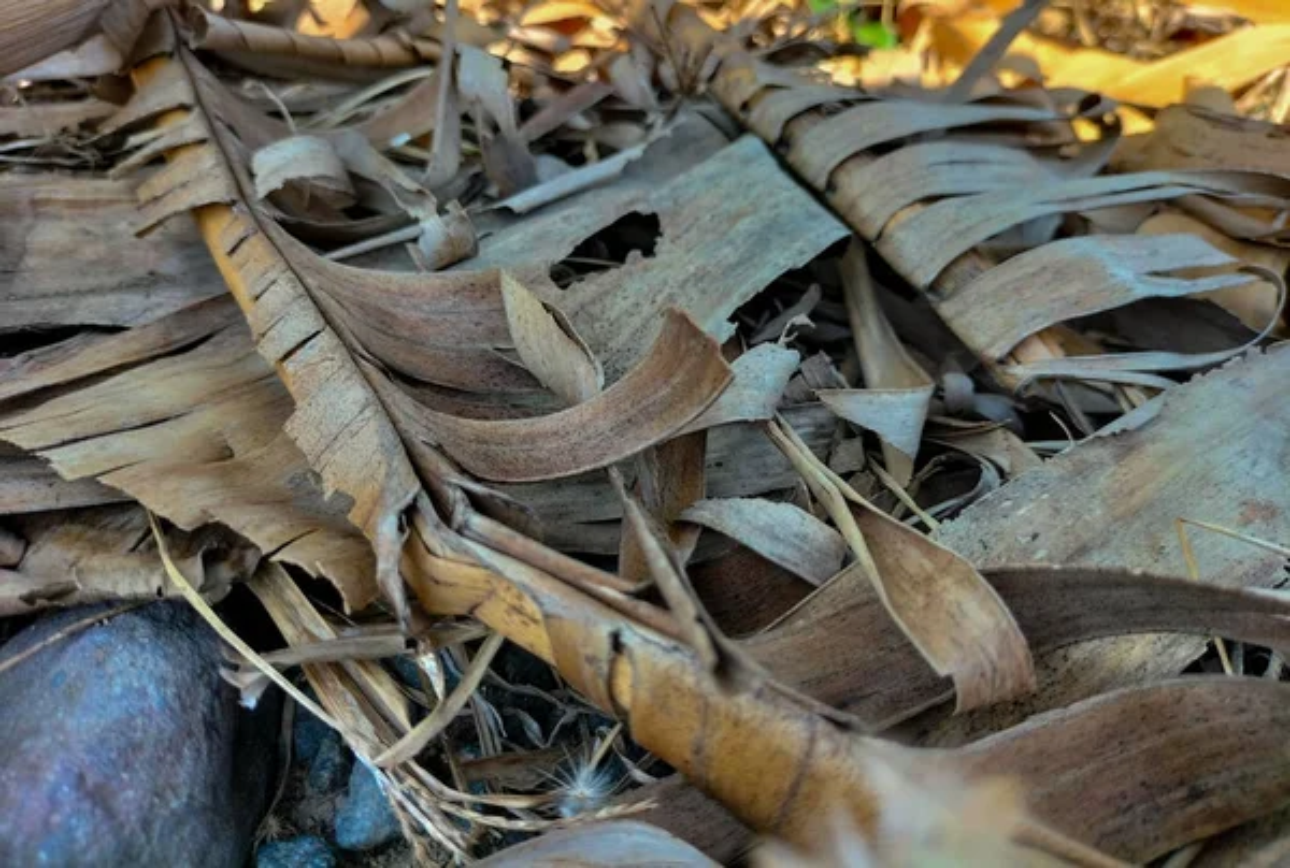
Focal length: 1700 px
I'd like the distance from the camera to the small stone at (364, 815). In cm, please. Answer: 53 cm.
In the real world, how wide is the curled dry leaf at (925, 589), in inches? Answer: I'd put it at 1 in.
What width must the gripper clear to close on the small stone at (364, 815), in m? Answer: roughly 0.02 m
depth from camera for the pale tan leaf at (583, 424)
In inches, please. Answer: About 20 in from the camera.
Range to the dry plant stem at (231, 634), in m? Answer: About 0.52 m from the camera.
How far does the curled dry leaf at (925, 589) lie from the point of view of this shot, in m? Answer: About 0.46 m.
